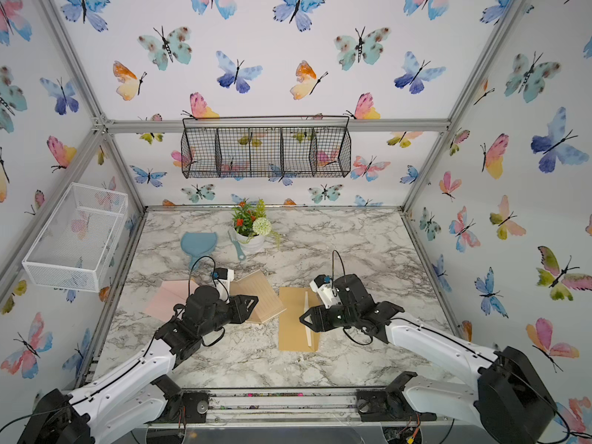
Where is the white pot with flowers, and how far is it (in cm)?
(251, 225), 97.3 cm
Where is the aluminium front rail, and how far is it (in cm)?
(330, 406), 76.7 cm
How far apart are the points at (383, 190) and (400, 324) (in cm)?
76.3
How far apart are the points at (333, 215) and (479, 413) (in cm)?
84.8
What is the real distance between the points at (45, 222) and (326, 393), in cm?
85.0
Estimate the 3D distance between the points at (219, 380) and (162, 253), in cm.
51.7
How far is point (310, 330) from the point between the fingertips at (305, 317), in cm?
8.6
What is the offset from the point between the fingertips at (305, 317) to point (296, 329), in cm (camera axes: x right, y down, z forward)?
-1.8, 5.7, 6.3
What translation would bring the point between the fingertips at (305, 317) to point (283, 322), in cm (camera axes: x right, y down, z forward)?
-5.7, 3.9, 8.0
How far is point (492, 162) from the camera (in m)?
0.81
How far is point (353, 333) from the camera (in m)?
0.89
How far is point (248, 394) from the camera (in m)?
0.79
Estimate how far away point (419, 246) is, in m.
1.17
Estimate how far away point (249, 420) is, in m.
0.75
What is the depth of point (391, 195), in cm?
122.1
